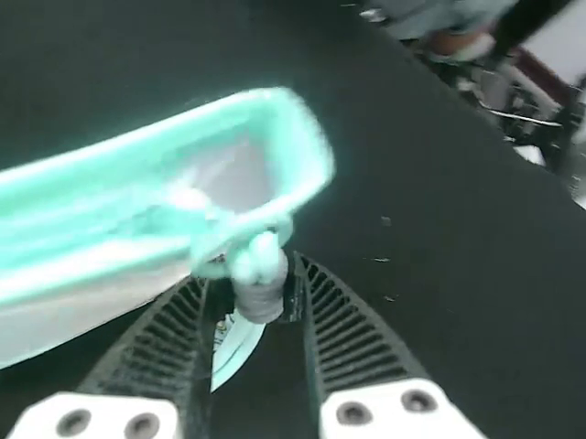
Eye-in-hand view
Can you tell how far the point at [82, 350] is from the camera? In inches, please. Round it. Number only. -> 10
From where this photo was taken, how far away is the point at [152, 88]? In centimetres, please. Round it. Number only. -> 33
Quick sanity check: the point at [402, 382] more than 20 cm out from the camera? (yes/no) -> No.
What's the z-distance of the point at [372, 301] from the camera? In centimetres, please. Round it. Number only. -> 32
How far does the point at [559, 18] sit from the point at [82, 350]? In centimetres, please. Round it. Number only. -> 176
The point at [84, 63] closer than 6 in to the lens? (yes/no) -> No.
